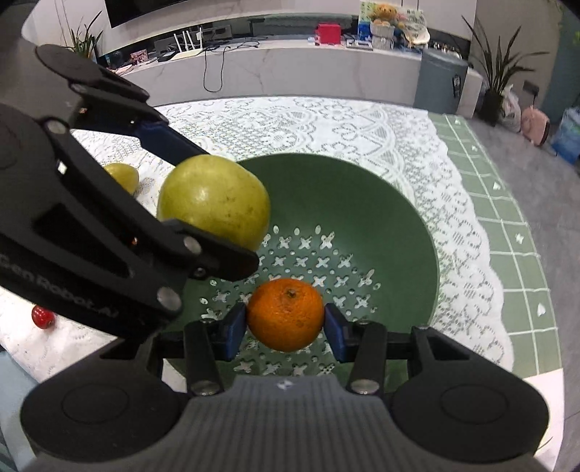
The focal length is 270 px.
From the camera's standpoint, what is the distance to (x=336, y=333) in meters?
0.106

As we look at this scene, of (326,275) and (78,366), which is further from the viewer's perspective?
(326,275)

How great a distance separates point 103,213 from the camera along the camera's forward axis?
6.8cm

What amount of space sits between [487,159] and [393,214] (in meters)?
0.327

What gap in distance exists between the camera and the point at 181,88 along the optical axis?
141.2 centimetres

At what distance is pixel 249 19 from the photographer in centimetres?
125.6

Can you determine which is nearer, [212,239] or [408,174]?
[212,239]

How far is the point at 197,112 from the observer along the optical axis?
0.480 metres

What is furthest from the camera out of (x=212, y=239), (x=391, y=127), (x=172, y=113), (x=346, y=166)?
(x=172, y=113)

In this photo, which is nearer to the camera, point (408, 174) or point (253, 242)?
point (253, 242)

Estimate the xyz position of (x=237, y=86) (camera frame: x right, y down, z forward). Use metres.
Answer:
(-0.282, -0.925, 1.388)

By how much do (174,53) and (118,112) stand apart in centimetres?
183.2

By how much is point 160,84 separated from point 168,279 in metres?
1.843

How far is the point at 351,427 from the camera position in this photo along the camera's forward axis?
1.68 inches

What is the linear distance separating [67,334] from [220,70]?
1.560 metres

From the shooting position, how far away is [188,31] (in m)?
1.270

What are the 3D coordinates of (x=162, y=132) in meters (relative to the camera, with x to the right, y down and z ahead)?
(-0.067, -0.061, 0.129)

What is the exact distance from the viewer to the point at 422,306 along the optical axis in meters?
0.147

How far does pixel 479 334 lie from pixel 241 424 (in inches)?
9.59

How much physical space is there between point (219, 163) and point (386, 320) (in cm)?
15.6

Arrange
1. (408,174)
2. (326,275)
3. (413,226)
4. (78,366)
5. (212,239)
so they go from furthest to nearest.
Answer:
(408,174) > (326,275) > (413,226) > (212,239) > (78,366)

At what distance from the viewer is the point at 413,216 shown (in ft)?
0.586

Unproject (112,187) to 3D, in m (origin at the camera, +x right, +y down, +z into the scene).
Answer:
(-0.052, -0.017, 0.069)
